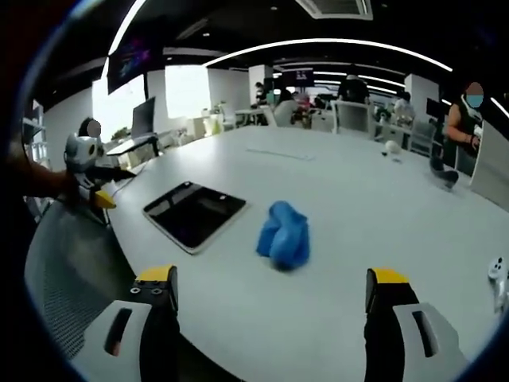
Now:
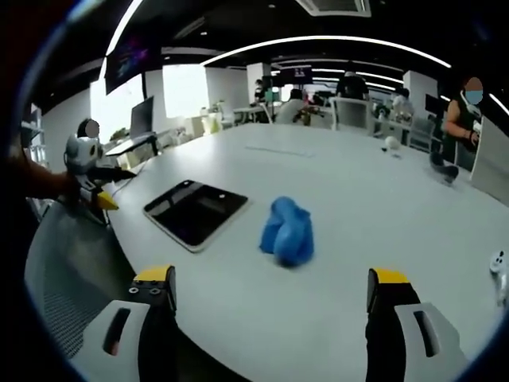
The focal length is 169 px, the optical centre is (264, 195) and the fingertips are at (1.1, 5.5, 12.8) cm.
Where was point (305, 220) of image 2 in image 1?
[302, 225]
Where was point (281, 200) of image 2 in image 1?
[279, 205]
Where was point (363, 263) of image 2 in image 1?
[361, 267]
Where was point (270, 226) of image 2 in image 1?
[267, 229]
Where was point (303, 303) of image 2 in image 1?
[299, 306]
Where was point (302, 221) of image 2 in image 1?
[299, 226]
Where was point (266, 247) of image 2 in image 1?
[263, 251]
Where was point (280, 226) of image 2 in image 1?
[277, 230]
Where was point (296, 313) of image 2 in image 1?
[292, 315]
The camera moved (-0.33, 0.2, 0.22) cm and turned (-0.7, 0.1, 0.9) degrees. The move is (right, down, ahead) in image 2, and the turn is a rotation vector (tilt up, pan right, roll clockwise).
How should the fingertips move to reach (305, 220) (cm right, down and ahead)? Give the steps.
In image 1: (302, 225)
Lens distortion: small
Without the rotation = (302, 225) rotated by (0.7, -0.1, -0.9) degrees = (302, 222)
Disparity in x = 302 - 305 = -3 px, too small to triangulate
Depth ≈ 25.0 cm
Right of the camera ≈ 6.3 cm
Down from the camera ≈ 3.9 cm
From the fingertips = (right, down, depth) - fingertips = (6.3, 3.9, 25.0) - (1.1, 5.5, 12.8) = (5.2, -1.6, 12.2) cm
Between the fingers? no
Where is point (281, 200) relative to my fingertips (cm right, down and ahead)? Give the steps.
In image 1: (279, 205)
Lens distortion: small
Without the rotation = (279, 205) rotated by (0.7, -0.1, -0.9) degrees = (279, 203)
Disparity in y = 203 - 200 = 3 px, too small to triangulate
Depth ≈ 28.7 cm
Right of the camera ≈ 2.9 cm
Down from the camera ≈ 1.0 cm
From the fingertips = (right, down, depth) - fingertips = (2.9, 1.0, 28.7) - (1.1, 5.5, 12.8) = (1.8, -4.5, 15.9) cm
Between the fingers? no
